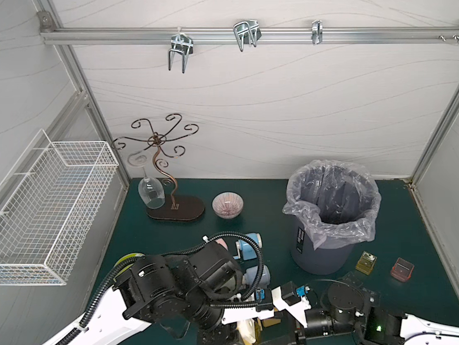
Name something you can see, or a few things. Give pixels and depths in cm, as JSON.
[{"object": "red transparent shavings tray", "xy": [402, 270], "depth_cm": 97.5}, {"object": "yellow transparent shavings tray", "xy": [366, 262], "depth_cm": 99.5}, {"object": "striped ceramic bowl", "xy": [227, 205], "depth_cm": 113.5}, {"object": "clear plastic bin liner", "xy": [334, 202], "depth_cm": 97.3}, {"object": "dark oval glass rack", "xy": [190, 208], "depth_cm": 113.3}, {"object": "white wire basket", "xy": [33, 228], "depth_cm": 69.8}]
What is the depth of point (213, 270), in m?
0.452
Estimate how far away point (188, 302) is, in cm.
43.4
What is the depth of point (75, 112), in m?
0.880
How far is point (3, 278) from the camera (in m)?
0.585
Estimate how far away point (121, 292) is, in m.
0.412
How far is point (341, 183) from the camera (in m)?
0.891
